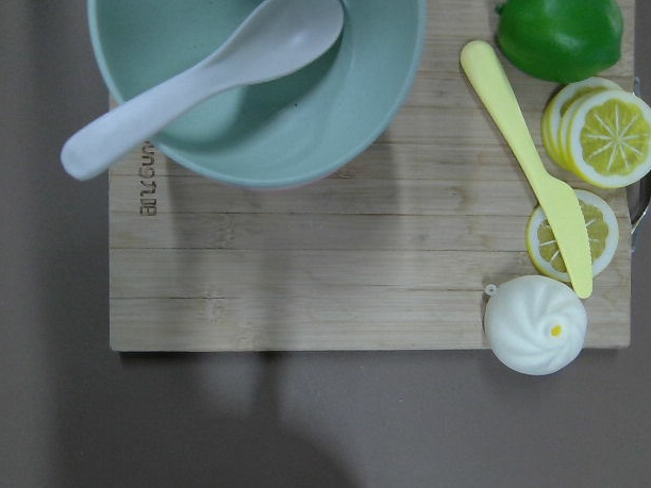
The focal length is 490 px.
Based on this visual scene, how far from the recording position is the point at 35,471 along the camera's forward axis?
0.313 metres

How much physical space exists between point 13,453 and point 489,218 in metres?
0.341

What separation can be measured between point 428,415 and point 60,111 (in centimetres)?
30.8

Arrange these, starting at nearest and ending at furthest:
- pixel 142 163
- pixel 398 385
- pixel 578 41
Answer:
pixel 578 41 → pixel 142 163 → pixel 398 385

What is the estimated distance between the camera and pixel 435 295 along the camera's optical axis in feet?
1.023

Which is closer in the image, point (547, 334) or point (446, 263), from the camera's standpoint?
point (547, 334)

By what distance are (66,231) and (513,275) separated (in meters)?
0.285

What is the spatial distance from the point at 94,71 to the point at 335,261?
194mm

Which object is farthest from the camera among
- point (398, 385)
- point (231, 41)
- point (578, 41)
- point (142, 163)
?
point (398, 385)

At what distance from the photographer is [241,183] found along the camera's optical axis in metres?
0.207

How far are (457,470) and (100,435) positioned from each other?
0.775 ft

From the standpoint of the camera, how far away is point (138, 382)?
0.315 metres

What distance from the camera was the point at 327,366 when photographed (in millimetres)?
322

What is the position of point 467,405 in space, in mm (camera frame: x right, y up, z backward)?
(95, -108, -328)

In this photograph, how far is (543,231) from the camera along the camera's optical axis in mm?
310

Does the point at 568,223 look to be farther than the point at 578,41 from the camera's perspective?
Yes

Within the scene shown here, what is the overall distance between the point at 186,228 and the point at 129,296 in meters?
0.055

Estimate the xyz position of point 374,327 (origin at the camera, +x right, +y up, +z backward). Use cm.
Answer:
(3.1, -5.3, -31.0)

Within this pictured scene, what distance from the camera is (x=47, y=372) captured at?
0.312 meters

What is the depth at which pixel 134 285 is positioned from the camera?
11.89 inches

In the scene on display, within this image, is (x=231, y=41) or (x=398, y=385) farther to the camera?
(x=398, y=385)

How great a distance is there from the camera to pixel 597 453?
13.12 inches

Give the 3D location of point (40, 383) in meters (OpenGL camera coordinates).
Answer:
(-0.183, -0.090, -0.312)
